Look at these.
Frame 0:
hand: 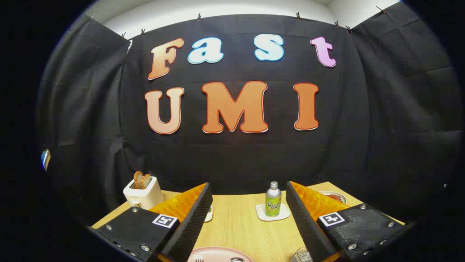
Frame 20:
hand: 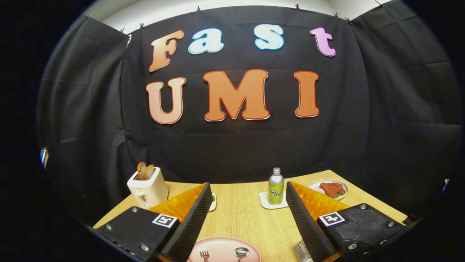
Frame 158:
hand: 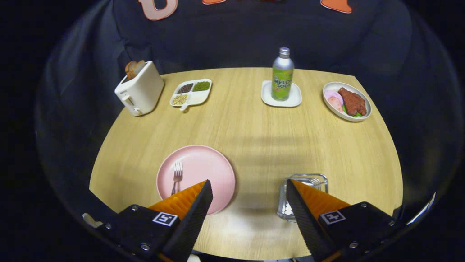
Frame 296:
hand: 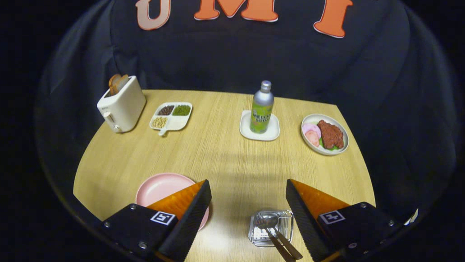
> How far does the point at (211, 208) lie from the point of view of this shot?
Roughly 31.0 centimeters.
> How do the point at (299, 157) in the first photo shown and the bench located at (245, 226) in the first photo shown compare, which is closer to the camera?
Looks like the bench located at (245, 226) in the first photo shown.
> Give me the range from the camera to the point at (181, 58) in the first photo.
Around 79.5 centimeters.
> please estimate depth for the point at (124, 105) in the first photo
Its depth is about 85.3 centimeters.
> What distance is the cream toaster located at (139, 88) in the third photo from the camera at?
It's about 42.6 centimeters away.
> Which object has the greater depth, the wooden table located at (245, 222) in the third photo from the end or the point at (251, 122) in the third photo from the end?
The farther one is the point at (251, 122) in the third photo from the end.
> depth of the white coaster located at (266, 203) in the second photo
The camera is 53.5 centimeters from the white coaster located at (266, 203) in the second photo.
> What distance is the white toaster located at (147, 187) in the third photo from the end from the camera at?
The white toaster located at (147, 187) in the third photo from the end sits about 45.1 centimeters away.
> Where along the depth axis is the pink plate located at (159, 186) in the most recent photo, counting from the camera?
The camera is 33.4 centimeters from the pink plate located at (159, 186) in the most recent photo.
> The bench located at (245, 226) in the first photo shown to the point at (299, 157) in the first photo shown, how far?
Around 52.6 centimeters, point to point.
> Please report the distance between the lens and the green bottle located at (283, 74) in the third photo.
It's 35.4 centimeters away.
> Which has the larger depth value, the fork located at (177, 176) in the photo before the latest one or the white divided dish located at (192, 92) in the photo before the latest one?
Looks like the white divided dish.
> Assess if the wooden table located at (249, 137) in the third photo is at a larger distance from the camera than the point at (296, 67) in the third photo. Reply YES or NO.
NO
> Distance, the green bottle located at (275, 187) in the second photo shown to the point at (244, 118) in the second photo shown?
Approximately 44.3 centimeters.
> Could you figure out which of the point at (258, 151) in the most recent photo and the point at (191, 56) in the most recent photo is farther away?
Farther: the point at (191, 56) in the most recent photo
